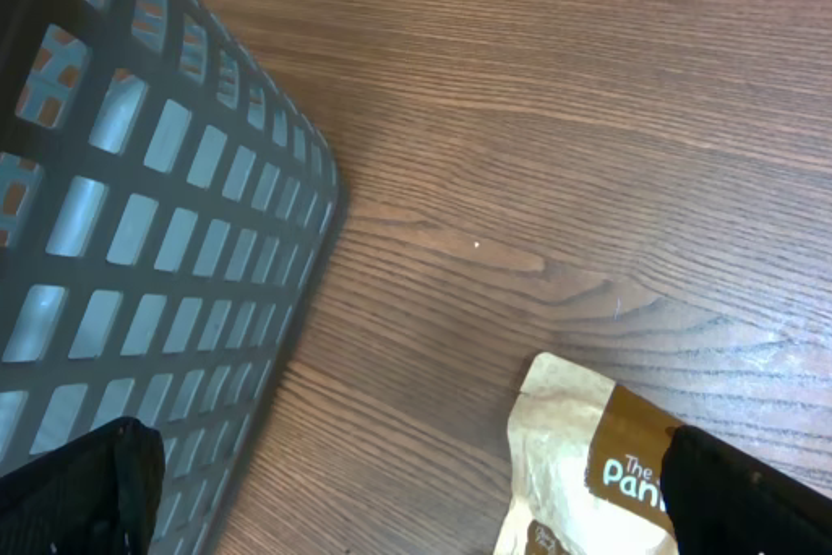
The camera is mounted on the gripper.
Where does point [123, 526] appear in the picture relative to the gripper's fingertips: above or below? below
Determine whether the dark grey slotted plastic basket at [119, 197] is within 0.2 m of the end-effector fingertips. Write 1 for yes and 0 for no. 1
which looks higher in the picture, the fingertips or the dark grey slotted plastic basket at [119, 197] the dark grey slotted plastic basket at [119, 197]
